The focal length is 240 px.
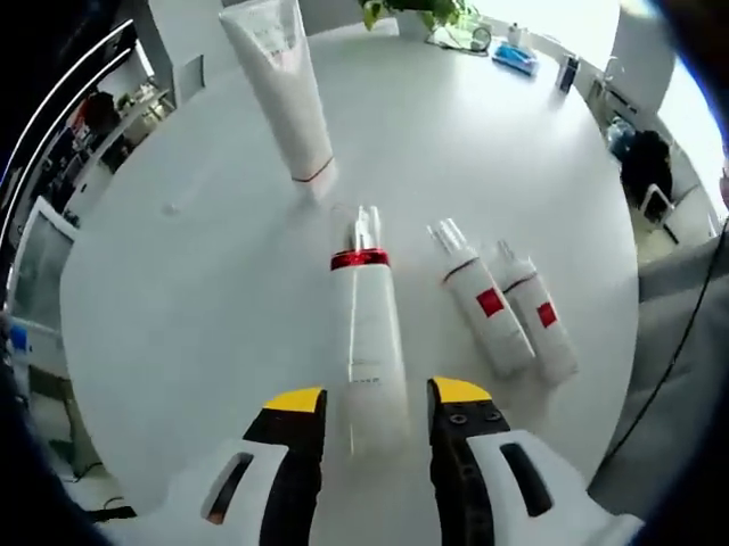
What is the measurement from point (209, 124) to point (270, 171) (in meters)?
0.292

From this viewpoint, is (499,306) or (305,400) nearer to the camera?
(305,400)

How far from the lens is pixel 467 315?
0.164 metres

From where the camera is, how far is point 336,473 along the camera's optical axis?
124mm

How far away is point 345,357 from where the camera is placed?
0.125m

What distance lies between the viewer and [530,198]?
8.05 inches

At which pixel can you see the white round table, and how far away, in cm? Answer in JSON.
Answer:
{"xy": [171, 295], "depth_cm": 18.7}

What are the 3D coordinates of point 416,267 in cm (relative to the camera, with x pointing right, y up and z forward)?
(3.6, 0.4, 18.2)

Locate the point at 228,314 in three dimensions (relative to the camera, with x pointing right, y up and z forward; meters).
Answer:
(-0.118, -0.035, 0.176)

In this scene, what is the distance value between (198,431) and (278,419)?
153 millimetres

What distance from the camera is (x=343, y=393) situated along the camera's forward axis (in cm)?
11.8

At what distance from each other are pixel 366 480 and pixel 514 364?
0.126m

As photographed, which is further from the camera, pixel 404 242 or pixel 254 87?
pixel 404 242

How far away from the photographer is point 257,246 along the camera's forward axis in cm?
20.1

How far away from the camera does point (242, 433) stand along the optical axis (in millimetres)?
136

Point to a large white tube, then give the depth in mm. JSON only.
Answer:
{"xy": [283, 84], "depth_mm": 106}

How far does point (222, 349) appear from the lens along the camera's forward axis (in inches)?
6.45

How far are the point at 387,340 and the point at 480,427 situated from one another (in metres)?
0.076

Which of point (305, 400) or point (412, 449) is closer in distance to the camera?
point (305, 400)

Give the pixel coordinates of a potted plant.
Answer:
(424, 11)
